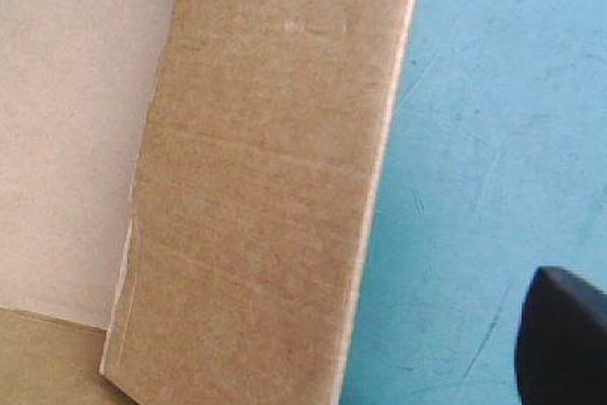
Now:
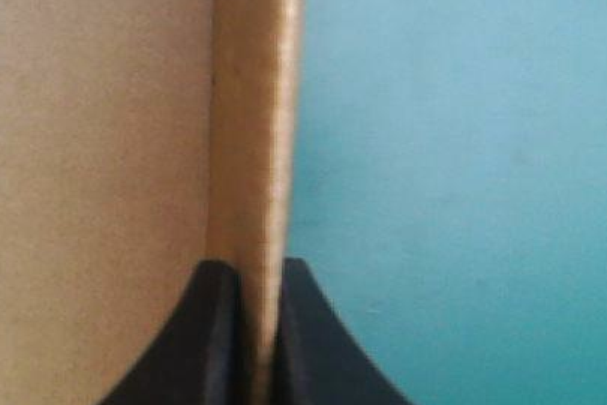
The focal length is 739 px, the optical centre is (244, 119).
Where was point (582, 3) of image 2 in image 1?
out of view
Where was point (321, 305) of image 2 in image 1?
on the gripper
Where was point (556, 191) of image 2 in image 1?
out of view
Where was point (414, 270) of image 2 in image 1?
out of view
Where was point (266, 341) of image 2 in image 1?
on the gripper
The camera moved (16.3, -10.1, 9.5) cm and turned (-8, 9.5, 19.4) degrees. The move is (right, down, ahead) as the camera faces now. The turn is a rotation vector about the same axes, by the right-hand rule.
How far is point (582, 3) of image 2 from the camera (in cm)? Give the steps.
Same point in image 1: out of view, so can't triangulate
Depth by eye ≈ 21.5 cm
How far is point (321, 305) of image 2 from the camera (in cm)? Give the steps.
Same point in image 1: it moves with the camera, so can't triangulate
Depth by eye ≈ 10.2 cm
